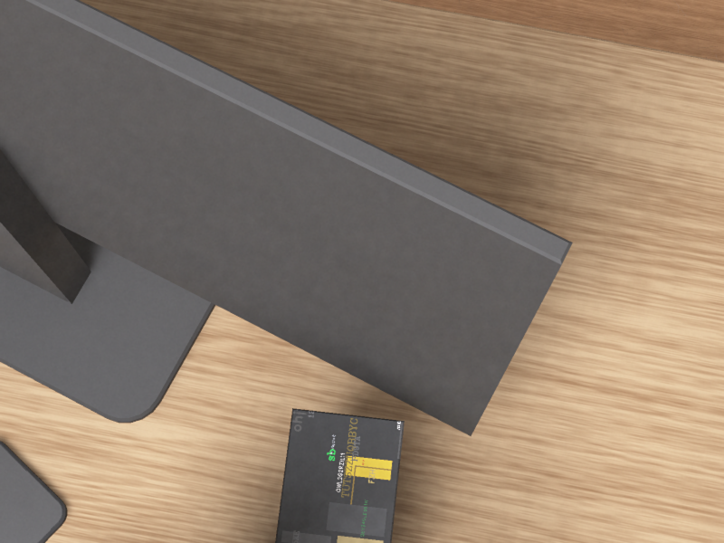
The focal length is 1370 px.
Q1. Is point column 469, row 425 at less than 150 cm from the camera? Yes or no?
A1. yes

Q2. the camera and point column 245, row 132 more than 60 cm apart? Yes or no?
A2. no

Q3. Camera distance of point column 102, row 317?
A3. 90 cm

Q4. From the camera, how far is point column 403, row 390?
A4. 75 cm

